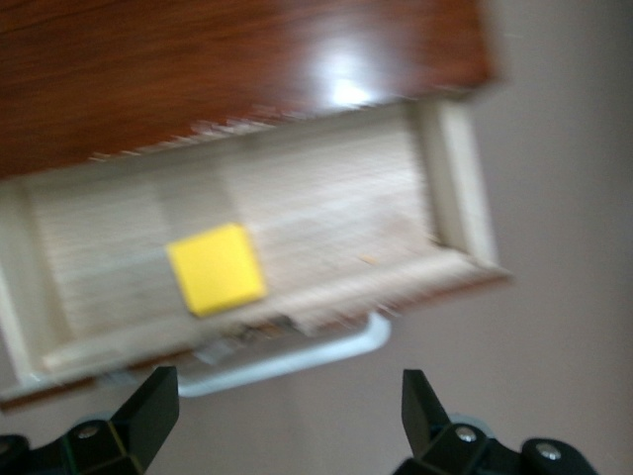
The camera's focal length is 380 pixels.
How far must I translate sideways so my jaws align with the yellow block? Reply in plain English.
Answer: It comes to 57 millimetres left.
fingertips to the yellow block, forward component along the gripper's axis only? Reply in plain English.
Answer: Approximately 93 millimetres.
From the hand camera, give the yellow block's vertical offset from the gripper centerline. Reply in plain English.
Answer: The yellow block is 34 millimetres up.
